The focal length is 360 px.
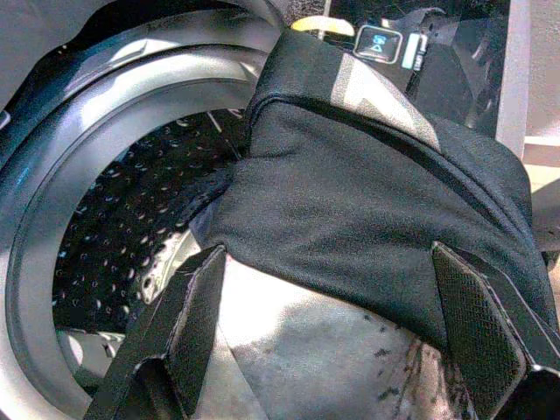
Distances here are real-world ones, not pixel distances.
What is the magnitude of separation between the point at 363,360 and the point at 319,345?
0.015m

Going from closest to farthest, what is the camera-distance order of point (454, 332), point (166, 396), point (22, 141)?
1. point (166, 396)
2. point (454, 332)
3. point (22, 141)

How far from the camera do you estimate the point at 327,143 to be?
0.124m

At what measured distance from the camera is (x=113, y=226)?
0.486 metres

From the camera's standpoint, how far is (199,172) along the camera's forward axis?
566 mm

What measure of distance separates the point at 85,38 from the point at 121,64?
3.7cm

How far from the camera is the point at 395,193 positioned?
0.118 metres

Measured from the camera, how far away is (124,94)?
36.0cm

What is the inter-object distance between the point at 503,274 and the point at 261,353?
6.5cm

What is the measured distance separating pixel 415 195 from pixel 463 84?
0.060 m

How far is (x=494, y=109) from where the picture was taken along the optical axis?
0.143 meters

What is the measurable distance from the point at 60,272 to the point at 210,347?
1.153 ft

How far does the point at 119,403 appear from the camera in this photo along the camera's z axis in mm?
63

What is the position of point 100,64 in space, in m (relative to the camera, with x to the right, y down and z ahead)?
(-0.175, -0.138, 0.339)

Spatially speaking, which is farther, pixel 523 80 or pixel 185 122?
pixel 185 122

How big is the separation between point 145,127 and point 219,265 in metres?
0.338

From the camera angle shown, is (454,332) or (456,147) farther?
(456,147)

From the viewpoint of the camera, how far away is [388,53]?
5.78 inches

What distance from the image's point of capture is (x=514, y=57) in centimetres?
15.9

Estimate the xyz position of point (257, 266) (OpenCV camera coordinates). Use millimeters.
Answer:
(-8, 17, 108)

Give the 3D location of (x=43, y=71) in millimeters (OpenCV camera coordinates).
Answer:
(-201, -115, 297)

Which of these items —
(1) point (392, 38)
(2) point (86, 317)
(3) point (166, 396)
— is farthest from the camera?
(2) point (86, 317)

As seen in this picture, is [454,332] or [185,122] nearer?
[454,332]
